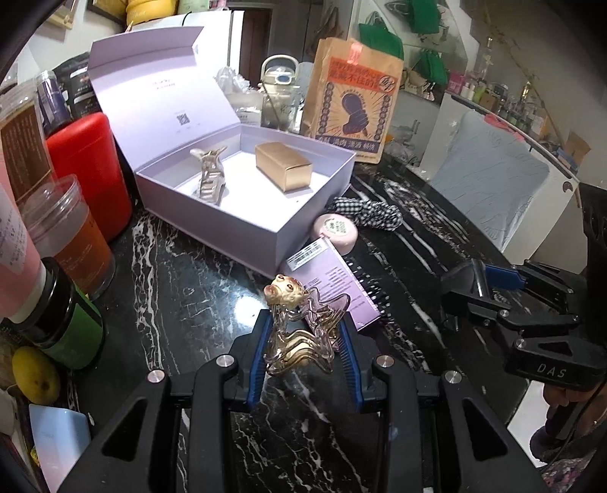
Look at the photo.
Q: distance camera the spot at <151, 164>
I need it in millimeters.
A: 246 mm.
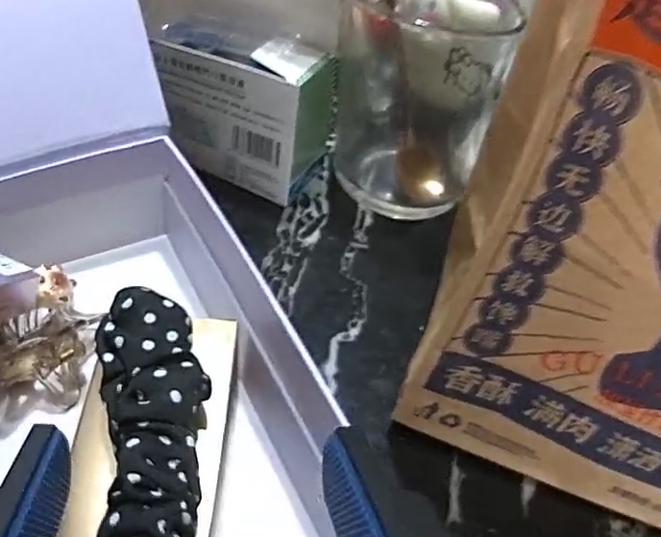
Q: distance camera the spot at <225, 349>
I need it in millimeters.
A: 184 mm.
